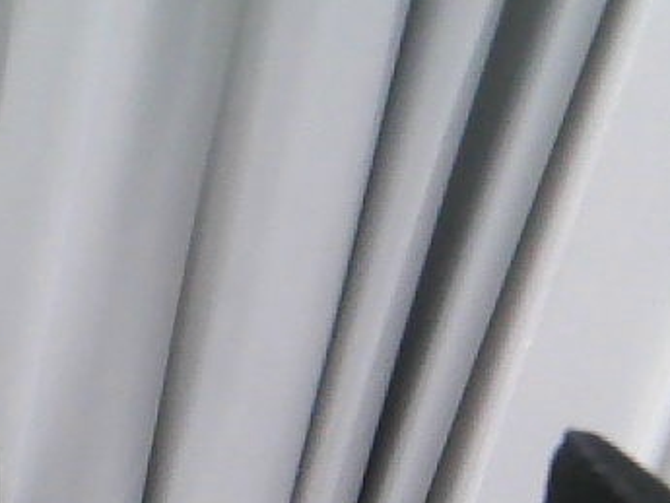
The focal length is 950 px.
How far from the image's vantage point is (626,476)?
10.3 centimetres

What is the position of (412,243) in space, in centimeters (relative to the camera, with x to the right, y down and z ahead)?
(5.5, -0.6, 68.3)

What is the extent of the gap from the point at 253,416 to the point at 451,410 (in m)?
0.15

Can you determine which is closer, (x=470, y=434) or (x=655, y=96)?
(x=655, y=96)

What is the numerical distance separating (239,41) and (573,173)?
0.854 ft

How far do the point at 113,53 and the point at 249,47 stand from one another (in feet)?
0.31

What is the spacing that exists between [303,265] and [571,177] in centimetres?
20.7

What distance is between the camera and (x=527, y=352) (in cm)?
72.4

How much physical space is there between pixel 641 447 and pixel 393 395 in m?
0.19

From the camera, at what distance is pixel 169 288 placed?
0.68 meters

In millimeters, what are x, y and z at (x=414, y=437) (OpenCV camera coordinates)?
(60, 142, 731)

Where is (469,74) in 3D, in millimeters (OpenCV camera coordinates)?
(92, -122, 663)

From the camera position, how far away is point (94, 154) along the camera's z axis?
2.093 feet

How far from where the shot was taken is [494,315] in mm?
738

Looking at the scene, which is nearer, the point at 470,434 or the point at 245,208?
the point at 245,208

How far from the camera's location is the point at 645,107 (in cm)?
69.2

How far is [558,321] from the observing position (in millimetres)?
722

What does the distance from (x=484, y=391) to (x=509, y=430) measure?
3.4 centimetres

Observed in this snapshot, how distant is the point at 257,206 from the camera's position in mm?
675

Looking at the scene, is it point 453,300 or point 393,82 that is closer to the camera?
point 393,82

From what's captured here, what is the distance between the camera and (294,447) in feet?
2.33
